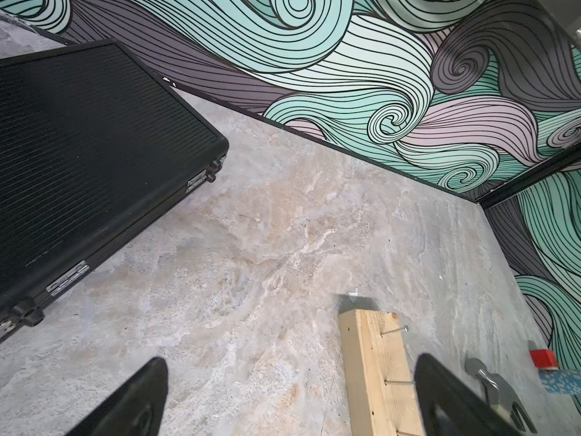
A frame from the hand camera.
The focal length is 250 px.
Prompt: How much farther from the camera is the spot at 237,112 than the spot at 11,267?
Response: 29.0 cm.

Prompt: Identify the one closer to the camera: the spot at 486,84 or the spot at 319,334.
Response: The spot at 319,334 is nearer.

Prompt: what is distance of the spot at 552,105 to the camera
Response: It's roughly 55.9 cm from the lens.

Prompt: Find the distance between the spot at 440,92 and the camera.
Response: Close to 52.9 cm.

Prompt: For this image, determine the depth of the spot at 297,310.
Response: Roughly 35.3 cm from the viewpoint.

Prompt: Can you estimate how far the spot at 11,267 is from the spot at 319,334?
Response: Roughly 32.3 cm.

